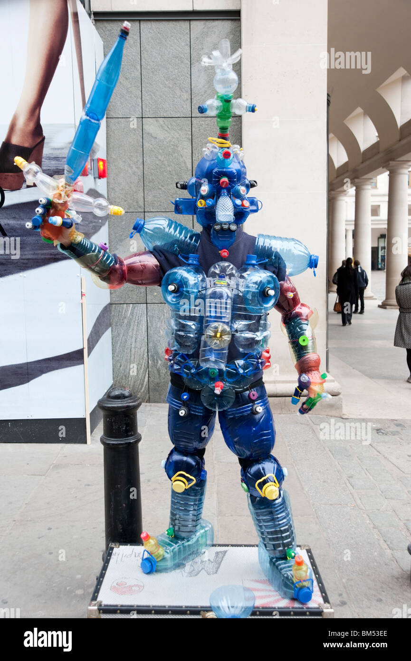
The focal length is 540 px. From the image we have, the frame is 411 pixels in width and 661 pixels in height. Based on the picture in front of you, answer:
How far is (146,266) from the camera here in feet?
9.16

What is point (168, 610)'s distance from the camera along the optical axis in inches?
103

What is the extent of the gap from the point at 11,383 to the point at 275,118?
161 inches

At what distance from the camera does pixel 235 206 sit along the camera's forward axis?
2.69m

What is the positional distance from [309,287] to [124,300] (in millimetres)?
2222

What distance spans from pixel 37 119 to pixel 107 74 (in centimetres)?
325

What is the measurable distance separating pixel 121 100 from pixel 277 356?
3.53 metres

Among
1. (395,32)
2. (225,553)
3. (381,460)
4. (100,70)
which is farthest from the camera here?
(395,32)

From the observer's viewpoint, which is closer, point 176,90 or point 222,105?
point 222,105

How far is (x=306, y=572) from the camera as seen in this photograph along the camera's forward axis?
2.67 metres

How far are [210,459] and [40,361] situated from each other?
1928mm

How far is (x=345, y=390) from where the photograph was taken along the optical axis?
24.3 ft

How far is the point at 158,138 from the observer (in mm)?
6340

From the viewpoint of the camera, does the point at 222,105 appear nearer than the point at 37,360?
Yes

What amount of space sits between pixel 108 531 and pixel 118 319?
357 cm

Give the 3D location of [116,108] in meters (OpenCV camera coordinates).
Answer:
(-1.05, -2.62, 6.32)

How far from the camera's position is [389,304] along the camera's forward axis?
663 inches

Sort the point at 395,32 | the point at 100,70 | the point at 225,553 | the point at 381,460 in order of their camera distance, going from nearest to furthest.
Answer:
the point at 100,70 < the point at 225,553 < the point at 381,460 < the point at 395,32

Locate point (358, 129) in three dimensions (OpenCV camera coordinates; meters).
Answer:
(5.49, -7.24, 19.30)

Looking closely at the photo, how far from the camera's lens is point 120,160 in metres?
6.38

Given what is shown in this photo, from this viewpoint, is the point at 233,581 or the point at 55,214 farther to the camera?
the point at 233,581

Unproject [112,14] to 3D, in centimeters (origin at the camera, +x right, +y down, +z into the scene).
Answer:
(-107, -364, 618)

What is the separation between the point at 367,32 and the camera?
1126 centimetres
